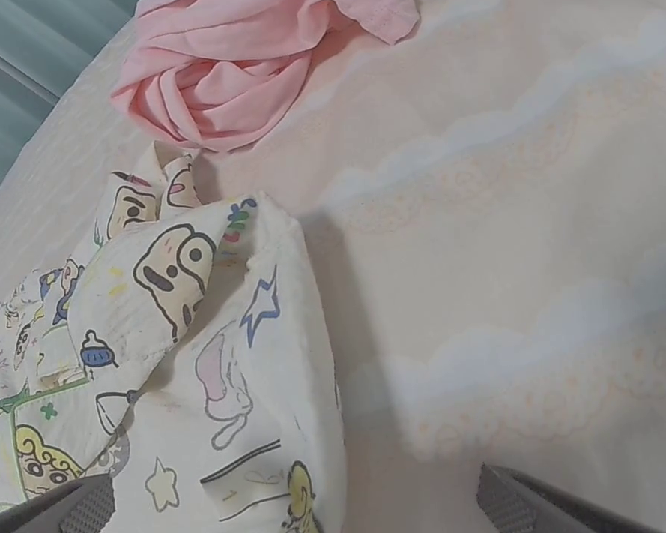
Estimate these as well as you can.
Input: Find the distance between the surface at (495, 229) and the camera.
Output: Depth: 115 mm.
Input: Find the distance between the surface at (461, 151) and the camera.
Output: Depth: 134 mm.
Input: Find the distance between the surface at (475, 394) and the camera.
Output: Depth: 97 mm.
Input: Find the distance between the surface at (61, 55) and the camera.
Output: Depth: 1045 mm.
